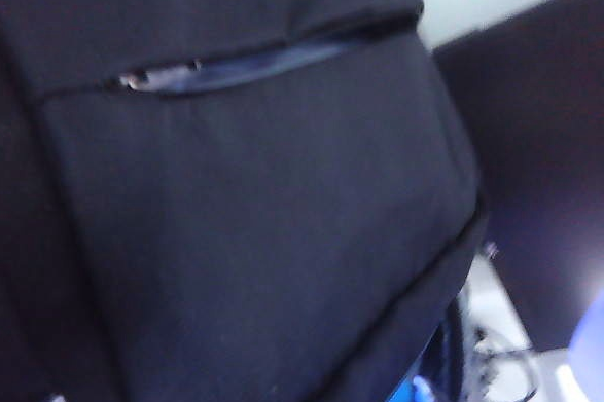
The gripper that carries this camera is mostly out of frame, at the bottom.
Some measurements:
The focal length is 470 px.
Query: What move in the plane at right angles to the fingers makes the tool tip face the blue-trimmed zipper slit @ [235, 65] head-on? (Unit: cm) A rough figure will do. Spell it out.
Result: One centimetre left and five centimetres up
Query: Forward gap along the approach axis between gripper tips and the blue-trimmed zipper slit @ [235, 65]? (Unit: cm) A rough figure will do. Spell it out.
Result: Ten centimetres
Query: How far off is the backpack @ [235, 253] from the hand's fingertips? (Unit: cm) A rough figure will do. Spell it out.
Result: Six centimetres
